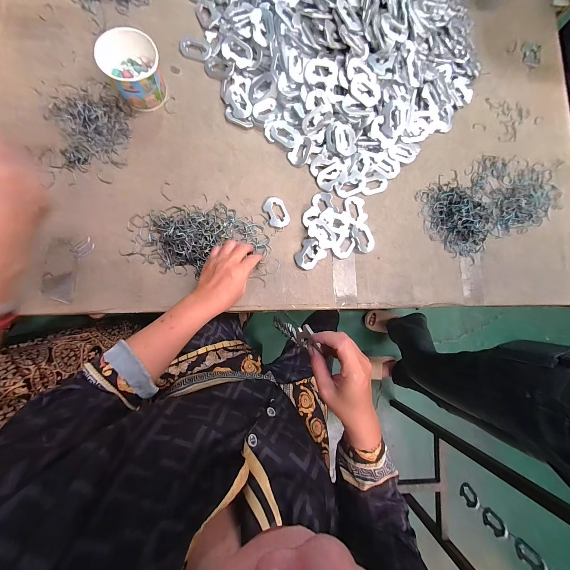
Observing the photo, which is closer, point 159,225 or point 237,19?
point 159,225

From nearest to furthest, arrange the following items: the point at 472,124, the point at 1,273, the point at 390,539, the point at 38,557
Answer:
1. the point at 38,557
2. the point at 1,273
3. the point at 390,539
4. the point at 472,124

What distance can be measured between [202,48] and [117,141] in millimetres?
252

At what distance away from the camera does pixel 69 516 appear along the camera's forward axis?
0.523ft

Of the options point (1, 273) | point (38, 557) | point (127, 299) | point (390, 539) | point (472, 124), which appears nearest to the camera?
point (38, 557)

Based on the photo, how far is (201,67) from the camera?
512 millimetres

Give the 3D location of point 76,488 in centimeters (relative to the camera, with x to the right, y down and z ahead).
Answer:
(-13.7, 13.4, 17.0)

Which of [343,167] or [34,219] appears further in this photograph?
[343,167]

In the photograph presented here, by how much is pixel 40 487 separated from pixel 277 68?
64.9 cm

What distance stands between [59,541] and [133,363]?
212 mm

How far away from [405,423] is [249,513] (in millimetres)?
1500

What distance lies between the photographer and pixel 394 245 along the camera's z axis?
0.521 m

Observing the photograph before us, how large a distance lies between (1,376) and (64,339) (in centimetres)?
13.5

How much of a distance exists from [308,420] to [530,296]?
0.545 meters

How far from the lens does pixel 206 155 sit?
492mm

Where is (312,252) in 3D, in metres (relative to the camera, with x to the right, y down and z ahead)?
(0.052, -0.062, 0.491)

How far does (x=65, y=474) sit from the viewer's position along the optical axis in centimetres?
17.3

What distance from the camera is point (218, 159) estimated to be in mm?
495

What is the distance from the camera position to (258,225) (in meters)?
0.490

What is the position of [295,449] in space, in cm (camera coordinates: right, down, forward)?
(1.2, 19.8, 31.0)

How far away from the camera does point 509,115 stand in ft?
1.945

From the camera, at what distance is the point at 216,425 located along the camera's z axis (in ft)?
0.963

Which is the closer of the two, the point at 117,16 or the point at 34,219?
the point at 34,219
